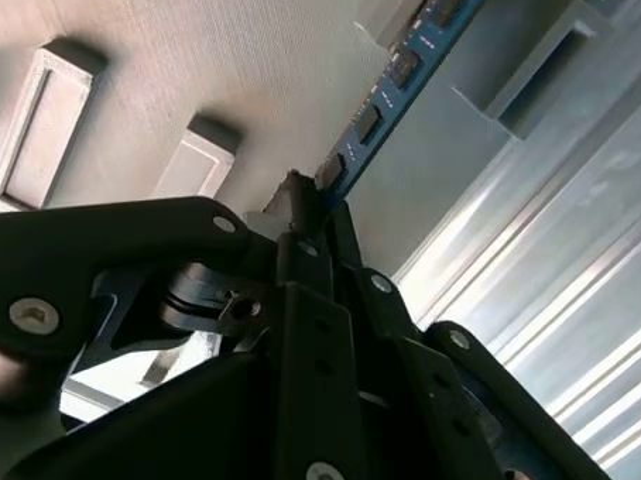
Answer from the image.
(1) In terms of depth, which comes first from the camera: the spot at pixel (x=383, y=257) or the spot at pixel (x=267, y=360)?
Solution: the spot at pixel (x=267, y=360)
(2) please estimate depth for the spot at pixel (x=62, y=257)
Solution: 3.3 inches
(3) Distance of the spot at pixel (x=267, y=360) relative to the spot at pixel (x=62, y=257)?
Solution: 1.4 inches
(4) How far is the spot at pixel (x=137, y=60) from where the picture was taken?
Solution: 6.5 inches
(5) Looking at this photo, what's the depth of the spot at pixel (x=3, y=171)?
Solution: 6.6 inches
